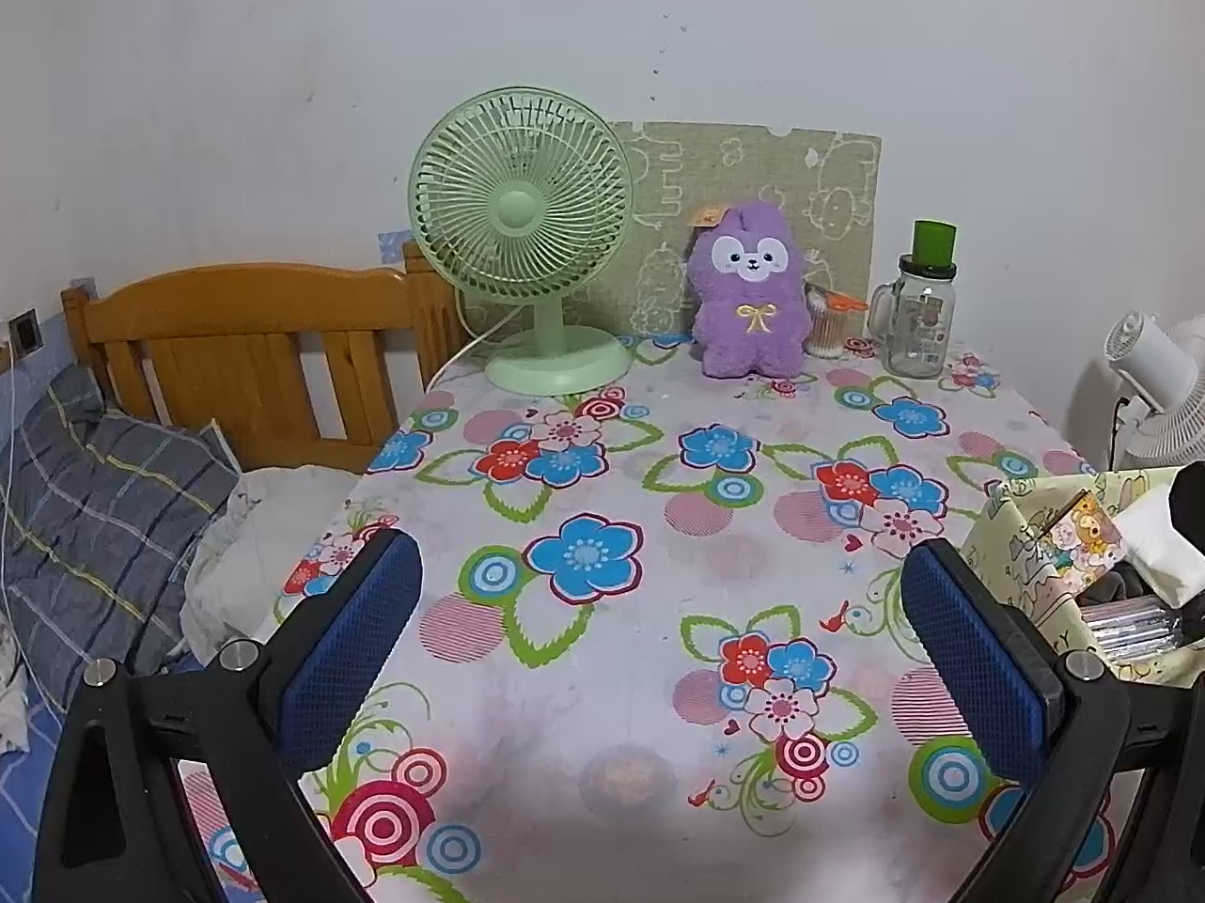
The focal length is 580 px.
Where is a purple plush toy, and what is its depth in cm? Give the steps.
Position in the image: (749, 294)
Endpoints: (695, 297), (804, 286)
Apparent size = sqrt((804 - 695)^2 + (297 - 286)^2) = 110 px
True size: about 13.2 cm
Depth = focal length * true size / apparent size = 580 * 13.2 / 110 = 69.6 cm
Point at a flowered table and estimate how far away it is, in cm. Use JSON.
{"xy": [644, 464], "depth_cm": 50.2}
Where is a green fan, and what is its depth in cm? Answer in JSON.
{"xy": [526, 224], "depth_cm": 50.6}
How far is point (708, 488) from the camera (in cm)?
47.0
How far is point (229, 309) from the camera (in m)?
0.733
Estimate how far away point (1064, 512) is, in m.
0.281
